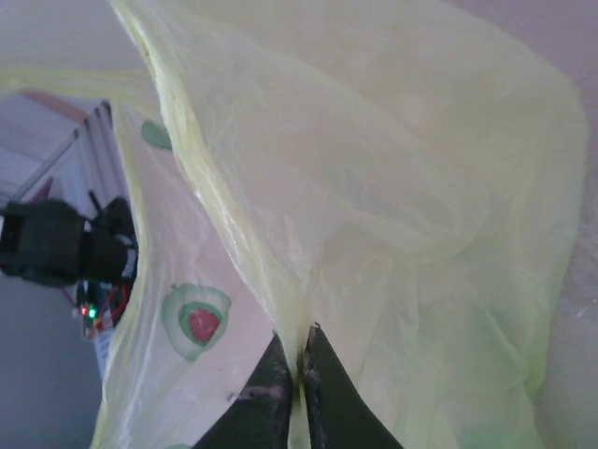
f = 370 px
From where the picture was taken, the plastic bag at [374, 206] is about 333 mm away.
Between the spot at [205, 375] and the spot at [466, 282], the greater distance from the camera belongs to the spot at [205, 375].
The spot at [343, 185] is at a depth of 346 mm.
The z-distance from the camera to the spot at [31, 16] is 494 mm.
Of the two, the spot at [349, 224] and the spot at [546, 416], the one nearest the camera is the spot at [546, 416].
